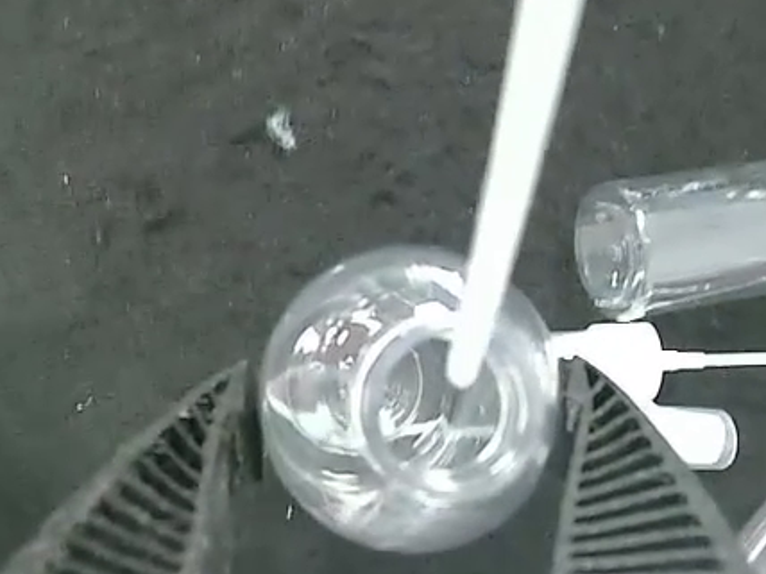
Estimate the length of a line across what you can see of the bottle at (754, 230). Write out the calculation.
True size ≈ 4.1 cm
Endpoints: (745, 164), (763, 294)
Apparent size = √((763 − 745)² + (294 − 164)²) = 131 px
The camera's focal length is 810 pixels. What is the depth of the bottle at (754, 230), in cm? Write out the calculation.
Depth = focal length × true size / apparent size = 810 × 4.1 / 131 = 25.4 cm
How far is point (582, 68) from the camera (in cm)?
28.4
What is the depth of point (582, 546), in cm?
9.6
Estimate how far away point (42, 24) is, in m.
0.264
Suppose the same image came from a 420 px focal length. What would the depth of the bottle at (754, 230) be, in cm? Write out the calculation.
Depth = focal length × true size / apparent size = 420 × 4.1 / 131 = 13.1 cm
